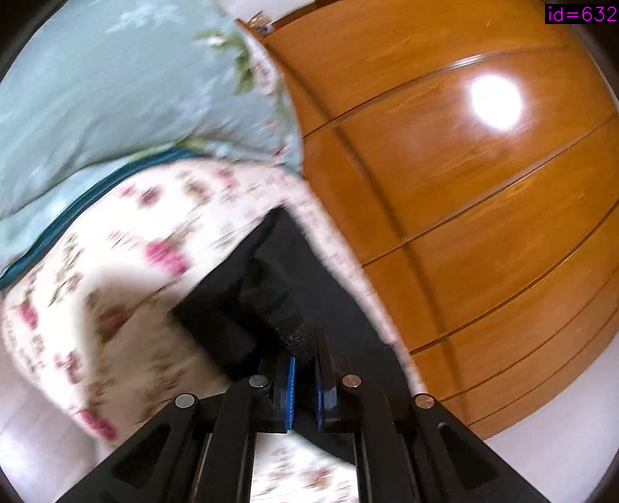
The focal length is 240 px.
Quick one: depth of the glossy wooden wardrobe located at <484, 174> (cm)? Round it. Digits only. 50
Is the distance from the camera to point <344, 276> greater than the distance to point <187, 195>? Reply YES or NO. YES
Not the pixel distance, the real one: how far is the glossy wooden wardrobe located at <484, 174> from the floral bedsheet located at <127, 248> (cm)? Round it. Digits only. 77
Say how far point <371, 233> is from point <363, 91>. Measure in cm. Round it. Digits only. 40
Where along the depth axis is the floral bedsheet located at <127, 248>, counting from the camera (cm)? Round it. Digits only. 11
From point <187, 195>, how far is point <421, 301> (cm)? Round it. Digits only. 71
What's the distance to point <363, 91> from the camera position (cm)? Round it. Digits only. 49
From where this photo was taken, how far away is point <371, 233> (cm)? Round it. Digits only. 64
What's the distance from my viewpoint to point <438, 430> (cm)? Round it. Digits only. 5
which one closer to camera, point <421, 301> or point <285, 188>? point <285, 188>
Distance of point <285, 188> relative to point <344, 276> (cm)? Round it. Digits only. 19
